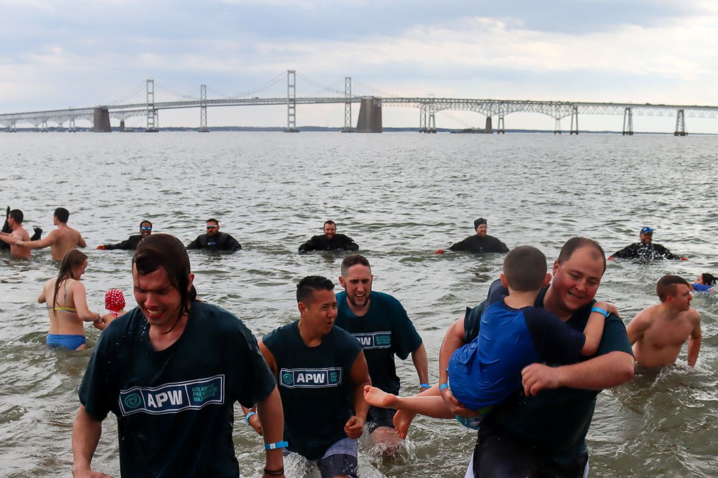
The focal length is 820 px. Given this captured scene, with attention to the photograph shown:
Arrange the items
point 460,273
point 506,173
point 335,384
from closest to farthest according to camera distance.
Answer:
point 335,384 → point 460,273 → point 506,173

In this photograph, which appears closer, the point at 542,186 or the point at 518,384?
the point at 518,384

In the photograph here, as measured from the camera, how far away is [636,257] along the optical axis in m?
19.0

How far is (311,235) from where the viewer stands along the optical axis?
25168 millimetres

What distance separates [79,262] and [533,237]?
1784cm

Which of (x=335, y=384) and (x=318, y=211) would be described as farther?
(x=318, y=211)

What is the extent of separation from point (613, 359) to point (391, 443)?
330 centimetres

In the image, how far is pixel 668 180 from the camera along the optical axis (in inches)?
2086

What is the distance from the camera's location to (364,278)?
6.44 metres

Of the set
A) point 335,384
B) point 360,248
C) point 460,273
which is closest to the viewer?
point 335,384

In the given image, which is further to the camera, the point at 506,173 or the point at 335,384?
the point at 506,173

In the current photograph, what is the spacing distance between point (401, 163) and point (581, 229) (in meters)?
53.1

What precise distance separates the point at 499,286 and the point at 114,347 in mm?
2256

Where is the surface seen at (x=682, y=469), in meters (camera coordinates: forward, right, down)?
(6.99, 2.84, 2.02)

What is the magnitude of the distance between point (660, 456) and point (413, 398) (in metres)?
3.89

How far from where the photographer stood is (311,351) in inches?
228

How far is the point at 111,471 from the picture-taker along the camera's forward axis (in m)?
7.19

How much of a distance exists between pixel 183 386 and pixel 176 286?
0.47 metres

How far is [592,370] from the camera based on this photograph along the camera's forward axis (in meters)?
3.84

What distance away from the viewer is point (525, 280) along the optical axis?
13.6 ft

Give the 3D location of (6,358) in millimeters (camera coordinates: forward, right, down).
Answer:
(10868, -4559, 1568)

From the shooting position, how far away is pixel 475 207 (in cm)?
3567

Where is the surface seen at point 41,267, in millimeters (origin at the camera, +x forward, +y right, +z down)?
(18920, -7124, 665)
